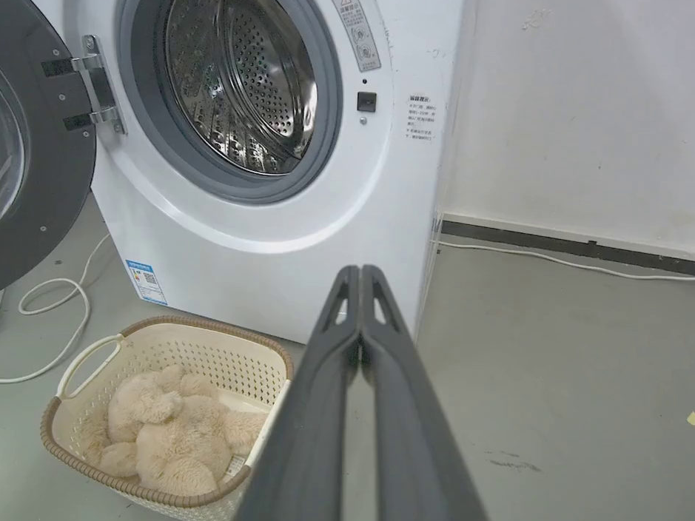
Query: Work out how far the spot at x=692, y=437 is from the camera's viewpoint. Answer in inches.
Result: Around 22.5 in.
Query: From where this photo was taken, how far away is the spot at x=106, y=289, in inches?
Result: About 35.0 in from the camera.
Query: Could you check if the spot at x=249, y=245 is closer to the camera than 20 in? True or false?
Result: False.
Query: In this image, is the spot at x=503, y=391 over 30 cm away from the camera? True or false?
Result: True.
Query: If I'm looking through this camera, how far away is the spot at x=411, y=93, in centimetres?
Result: Roughly 38.3 cm from the viewpoint.
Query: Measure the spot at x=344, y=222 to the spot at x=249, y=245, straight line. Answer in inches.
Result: About 7.4 in apart.
